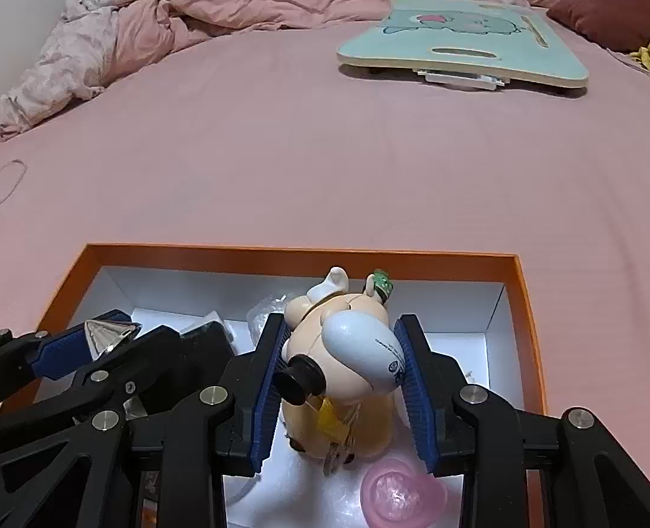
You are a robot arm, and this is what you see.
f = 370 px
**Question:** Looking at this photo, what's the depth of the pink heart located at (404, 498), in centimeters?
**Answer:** Approximately 13.5cm.

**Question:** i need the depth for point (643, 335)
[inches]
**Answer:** I'd say 6.4in.

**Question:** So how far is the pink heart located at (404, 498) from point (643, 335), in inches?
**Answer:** The distance is about 6.9in.

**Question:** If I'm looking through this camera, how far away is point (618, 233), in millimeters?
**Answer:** Estimated at 218mm.

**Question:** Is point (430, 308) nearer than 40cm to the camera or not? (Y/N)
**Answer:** Y

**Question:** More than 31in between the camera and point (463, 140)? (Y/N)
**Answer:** N

